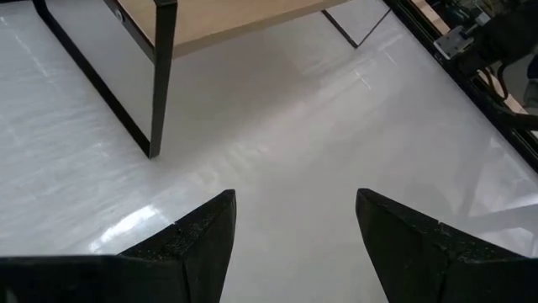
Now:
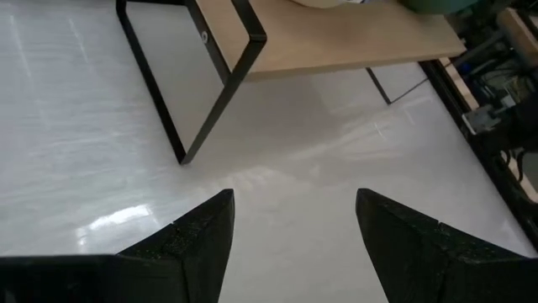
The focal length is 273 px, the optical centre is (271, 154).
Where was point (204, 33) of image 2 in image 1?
[117, 11]
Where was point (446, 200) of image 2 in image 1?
[430, 131]
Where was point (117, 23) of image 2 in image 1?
[42, 25]
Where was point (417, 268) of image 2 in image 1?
on the gripper
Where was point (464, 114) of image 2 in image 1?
[435, 41]
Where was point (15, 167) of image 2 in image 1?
out of view
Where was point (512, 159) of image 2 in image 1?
[493, 78]
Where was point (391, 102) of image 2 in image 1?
[358, 45]
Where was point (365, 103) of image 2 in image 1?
[331, 52]
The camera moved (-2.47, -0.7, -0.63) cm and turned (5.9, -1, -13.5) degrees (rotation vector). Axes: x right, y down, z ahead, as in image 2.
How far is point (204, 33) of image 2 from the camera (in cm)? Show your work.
Match in image 1: (117, 11)
Lens distortion: small
Without the rotation = (117, 11) rotated by (-5.9, 1, 13.5) degrees = (163, 17)
Disparity in x = 163 − 204 = -41 px
Pixels from centre = 163 − 271 = -108 px
Depth = (focal length × move right − pixels from centre × move ahead) ÷ disparity = (273 × (-2.47) − (-108) × (-0.63)) ÷ (-41) = (-674.31 − 68.04) ÷ (-41) = -742.35 ÷ (-41) = 18.1 cm
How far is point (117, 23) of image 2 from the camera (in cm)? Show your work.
Match in image 1: (42, 25)
Lens distortion: small
Without the rotation = (42, 25) rotated by (-5.9, 1, 13.5) degrees = (92, 14)
Disparity in x = 92 − 117 = -25 px
Pixels from centre = 92 − 271 = -179 px
Depth = (focal length × move right − pixels from centre × move ahead) ÷ disparity = (273 × (-2.47) − (-179) × (-0.63)) ÷ (-25) = (-674.31 − 112.77) ÷ (-25) = -787.08 ÷ (-25) = 31.5 cm
